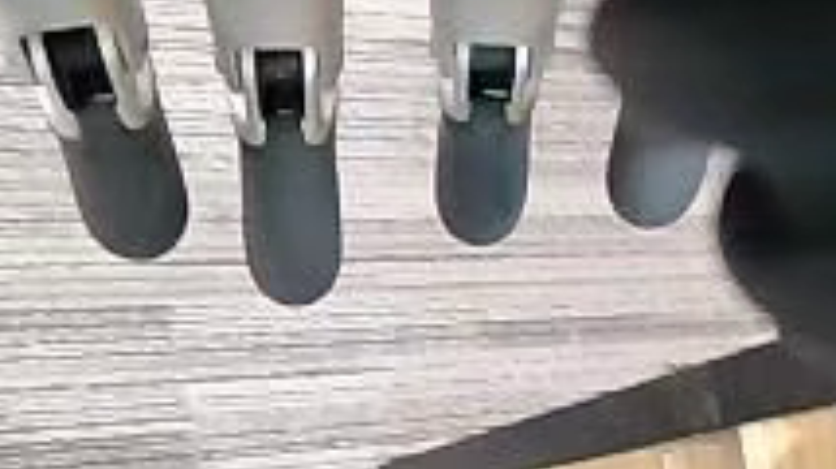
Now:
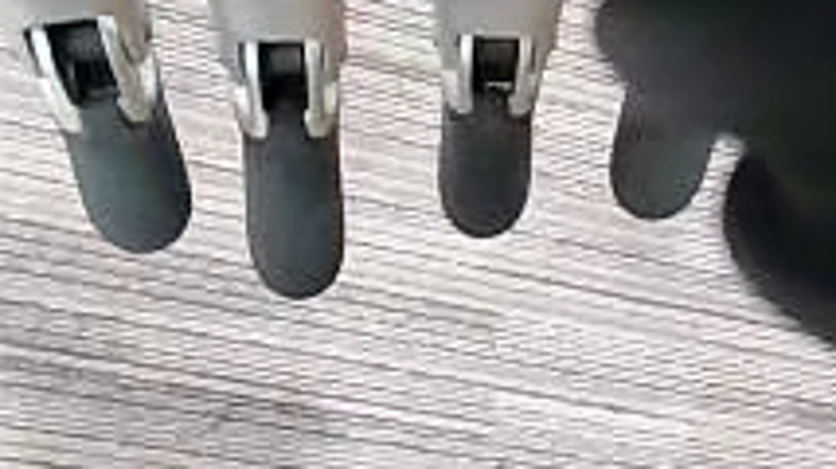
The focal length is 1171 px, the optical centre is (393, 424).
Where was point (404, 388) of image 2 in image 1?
[85, 404]
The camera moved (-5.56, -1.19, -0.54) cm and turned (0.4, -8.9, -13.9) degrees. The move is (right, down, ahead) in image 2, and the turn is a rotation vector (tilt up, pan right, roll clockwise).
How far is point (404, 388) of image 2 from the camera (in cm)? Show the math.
Match in image 1: (85, 404)
Lens distortion: small
Corrected for the turn = (85, 404) rotated by (-0.4, 8.9, 13.9) degrees = (284, 363)
Shift in x = 284 - 404 = -120 px
Pixels from centre = 284 - 393 = -109 px
Depth = (focal length * move right - pixels from centre * move ahead) / shift = (1171 * (-5.56) - (-109) * (-0.54)) / (-120) = (-6510.76 - 58.86) / (-120) = -6569.62 / (-120) = 54.7 cm
